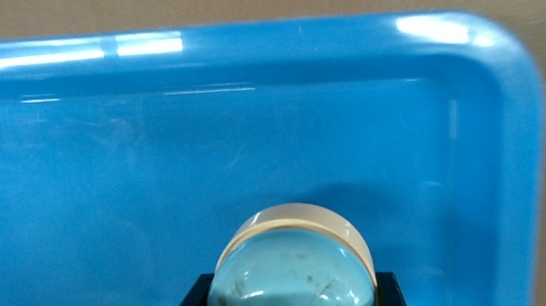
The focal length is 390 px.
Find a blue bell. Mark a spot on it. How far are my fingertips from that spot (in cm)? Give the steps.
Where the fingertips would meet: pixel (296, 288), depth ≈ 16.4 cm
Blue bell: pixel (294, 292), depth ≈ 11.6 cm
Ahead = object depth − fingertip depth = 11.6 − 16.4 = -4.8 cm
Right of the fingertips ≈ 0.3 cm
Down from the fingertips ≈ -1.6 cm
Distance = √(ahead² + right² + down²) = √((-4.8)² + 0.3² + (-1.6)²) = 5.1 cm
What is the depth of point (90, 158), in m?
0.183
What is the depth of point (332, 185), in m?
0.177
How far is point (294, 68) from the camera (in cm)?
14.7
